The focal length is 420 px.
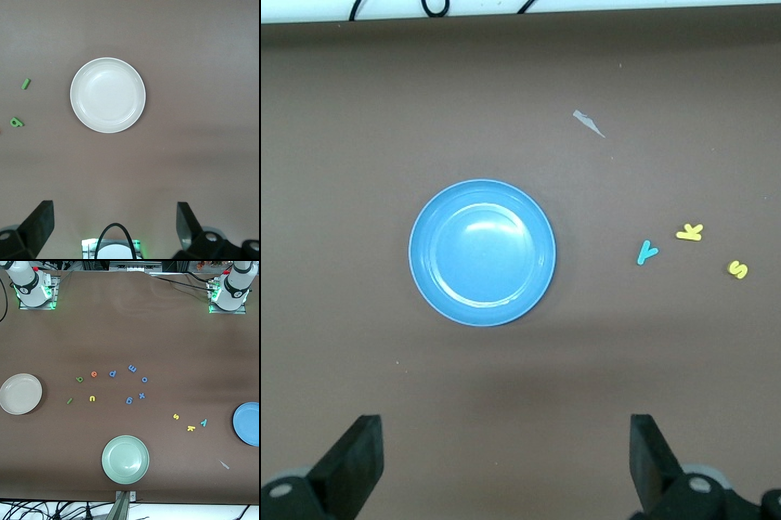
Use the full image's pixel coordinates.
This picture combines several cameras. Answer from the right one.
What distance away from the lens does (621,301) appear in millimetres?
579

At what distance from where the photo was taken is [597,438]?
587mm

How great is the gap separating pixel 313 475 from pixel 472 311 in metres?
0.465

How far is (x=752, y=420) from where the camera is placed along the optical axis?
57.1 cm

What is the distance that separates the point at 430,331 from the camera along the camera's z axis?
23.60 inches

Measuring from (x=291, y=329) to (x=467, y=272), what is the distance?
27.3 cm

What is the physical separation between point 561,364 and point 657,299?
0.527 feet

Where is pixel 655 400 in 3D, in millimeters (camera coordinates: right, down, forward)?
(189, 197, 580)

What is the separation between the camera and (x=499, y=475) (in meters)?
0.599

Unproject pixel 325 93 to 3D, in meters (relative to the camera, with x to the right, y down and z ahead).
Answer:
(-0.276, -0.235, 0.599)

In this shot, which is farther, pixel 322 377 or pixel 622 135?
pixel 322 377

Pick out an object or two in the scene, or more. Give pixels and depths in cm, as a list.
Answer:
- blue plate [482, 251]: 58.3 cm

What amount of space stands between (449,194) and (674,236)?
31.3 centimetres

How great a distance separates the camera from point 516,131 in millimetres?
582

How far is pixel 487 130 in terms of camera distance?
584 mm

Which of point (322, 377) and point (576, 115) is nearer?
point (576, 115)

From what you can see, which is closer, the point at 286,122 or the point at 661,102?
the point at 661,102

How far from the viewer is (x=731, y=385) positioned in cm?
57.2
